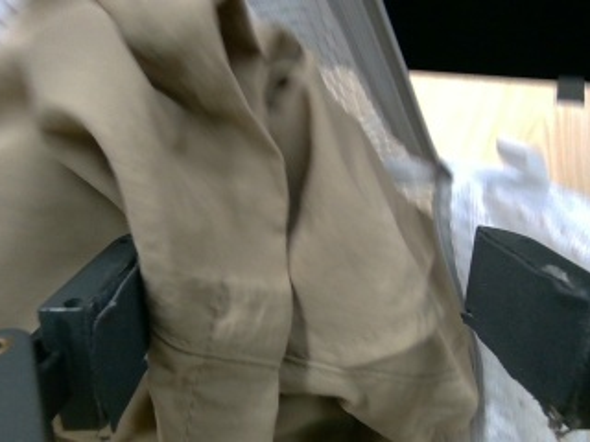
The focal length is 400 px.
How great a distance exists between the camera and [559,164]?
300 millimetres

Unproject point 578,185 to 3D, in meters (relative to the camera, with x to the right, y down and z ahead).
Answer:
(0.198, -0.025, 0.282)

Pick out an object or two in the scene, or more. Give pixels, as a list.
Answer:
- tan garment (266,242)

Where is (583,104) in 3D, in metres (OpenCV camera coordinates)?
(0.259, -0.105, 0.361)

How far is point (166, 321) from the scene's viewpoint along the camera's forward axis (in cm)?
8.1

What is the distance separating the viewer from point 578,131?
331 millimetres

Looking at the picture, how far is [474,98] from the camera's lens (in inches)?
15.07

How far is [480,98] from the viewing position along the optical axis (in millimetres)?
382

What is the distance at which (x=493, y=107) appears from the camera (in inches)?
14.48

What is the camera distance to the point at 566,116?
1.144ft

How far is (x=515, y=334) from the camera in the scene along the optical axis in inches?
3.04

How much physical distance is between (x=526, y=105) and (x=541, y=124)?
3.4 cm
